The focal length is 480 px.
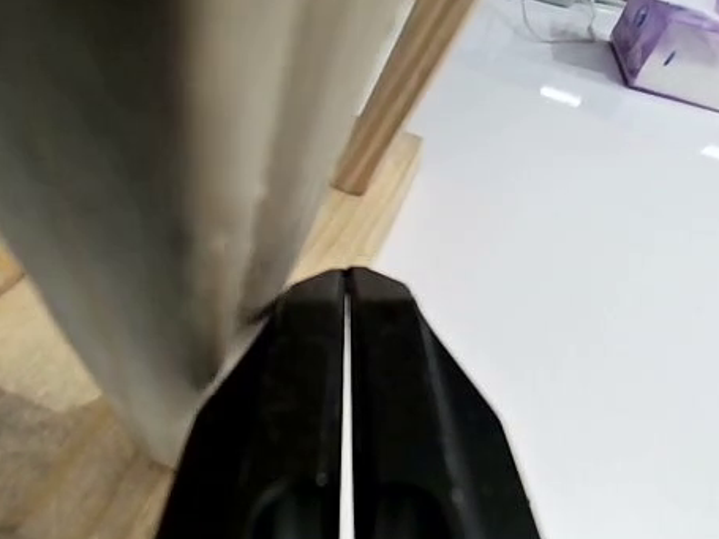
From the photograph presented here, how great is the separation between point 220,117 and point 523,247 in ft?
0.76

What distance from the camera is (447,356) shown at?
74 mm

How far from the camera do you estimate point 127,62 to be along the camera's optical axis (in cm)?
4.5

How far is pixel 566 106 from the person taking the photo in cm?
38.7

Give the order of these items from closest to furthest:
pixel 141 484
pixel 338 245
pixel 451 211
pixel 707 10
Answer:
pixel 141 484 → pixel 338 245 → pixel 451 211 → pixel 707 10

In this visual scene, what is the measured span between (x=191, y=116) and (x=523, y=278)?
21.7cm

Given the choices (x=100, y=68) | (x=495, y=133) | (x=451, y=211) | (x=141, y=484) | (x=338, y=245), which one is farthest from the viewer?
(x=495, y=133)

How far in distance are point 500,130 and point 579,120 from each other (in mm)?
78

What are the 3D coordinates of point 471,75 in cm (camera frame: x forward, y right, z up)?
(39.4, 9.0, 15.8)

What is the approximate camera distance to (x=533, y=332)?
0.723ft

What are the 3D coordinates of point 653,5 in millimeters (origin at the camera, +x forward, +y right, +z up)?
(424, 251, 226)

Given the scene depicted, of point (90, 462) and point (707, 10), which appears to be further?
point (707, 10)

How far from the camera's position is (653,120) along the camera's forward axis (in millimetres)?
399

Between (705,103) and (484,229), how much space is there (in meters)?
0.31

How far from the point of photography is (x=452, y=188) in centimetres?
28.1

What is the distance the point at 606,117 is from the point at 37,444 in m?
0.42

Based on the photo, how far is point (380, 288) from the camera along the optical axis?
87 mm

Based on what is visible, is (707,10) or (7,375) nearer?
(7,375)

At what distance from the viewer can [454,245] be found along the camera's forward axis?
24.9 cm

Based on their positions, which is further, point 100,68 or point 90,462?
point 90,462

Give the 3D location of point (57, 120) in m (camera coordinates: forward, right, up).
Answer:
(0.051, -0.033, 0.016)

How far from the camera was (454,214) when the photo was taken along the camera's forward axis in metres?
0.27

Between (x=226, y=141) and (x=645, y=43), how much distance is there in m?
0.49
